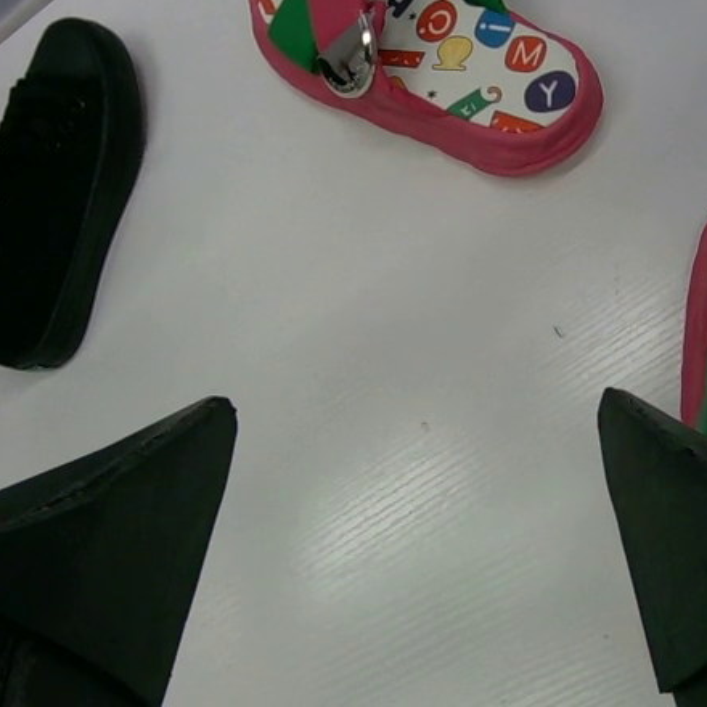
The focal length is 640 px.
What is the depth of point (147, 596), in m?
0.104
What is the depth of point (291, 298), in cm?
39.8
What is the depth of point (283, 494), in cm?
37.5
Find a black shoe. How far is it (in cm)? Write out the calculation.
Position in the image: (32, 193)
Opposite edges: (26, 368), (52, 25)
Apparent size = √((52 − 26)² + (368 − 25)²) = 344 px
Physical size ≈ 24.0 cm
Distance = focal length × physical size ÷ apparent size = 640 × 24.0 ÷ 344 = 44.7 cm
